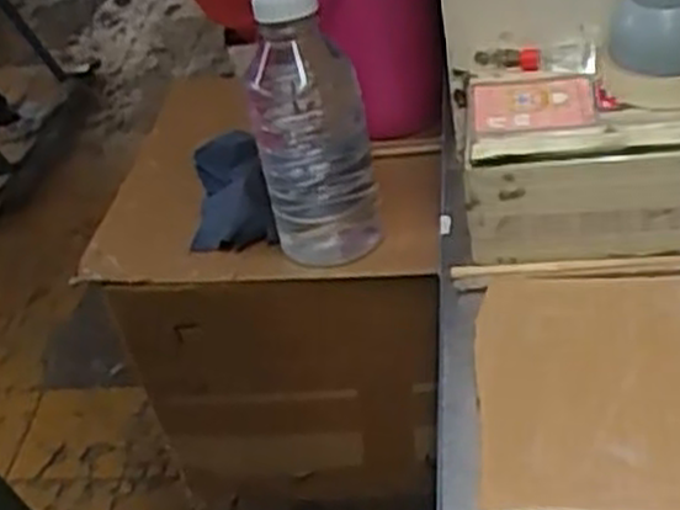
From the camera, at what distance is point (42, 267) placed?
6.744 feet

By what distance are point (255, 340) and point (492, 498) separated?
388mm

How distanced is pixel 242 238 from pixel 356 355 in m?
0.143

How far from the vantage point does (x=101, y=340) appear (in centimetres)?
187.2

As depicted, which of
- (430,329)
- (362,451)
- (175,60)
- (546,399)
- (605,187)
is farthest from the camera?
(175,60)

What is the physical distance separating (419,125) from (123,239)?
29.2 centimetres

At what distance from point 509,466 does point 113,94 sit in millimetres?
2404

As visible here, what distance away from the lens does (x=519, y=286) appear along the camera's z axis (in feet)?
2.050

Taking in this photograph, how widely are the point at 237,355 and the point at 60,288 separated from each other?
1.198 meters

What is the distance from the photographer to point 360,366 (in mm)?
853

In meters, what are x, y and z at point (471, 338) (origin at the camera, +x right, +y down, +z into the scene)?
(0.080, 0.051, 0.593)

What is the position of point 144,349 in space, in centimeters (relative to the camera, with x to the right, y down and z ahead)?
(-17.8, 8.6, 89.4)

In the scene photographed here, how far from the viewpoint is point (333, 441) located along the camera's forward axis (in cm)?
92.2

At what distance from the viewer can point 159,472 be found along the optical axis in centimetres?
161.9

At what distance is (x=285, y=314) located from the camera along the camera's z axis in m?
0.826

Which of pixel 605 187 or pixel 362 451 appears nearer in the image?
pixel 605 187

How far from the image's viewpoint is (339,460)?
36.78 inches

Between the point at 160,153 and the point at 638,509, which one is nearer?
the point at 638,509

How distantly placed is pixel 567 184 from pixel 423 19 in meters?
0.249

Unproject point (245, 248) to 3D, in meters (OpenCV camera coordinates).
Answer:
(-0.081, -0.006, 0.843)

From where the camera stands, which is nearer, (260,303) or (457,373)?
(457,373)

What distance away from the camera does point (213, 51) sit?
2876 millimetres

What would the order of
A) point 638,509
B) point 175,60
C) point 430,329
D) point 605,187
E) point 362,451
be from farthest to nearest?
point 175,60, point 362,451, point 430,329, point 605,187, point 638,509
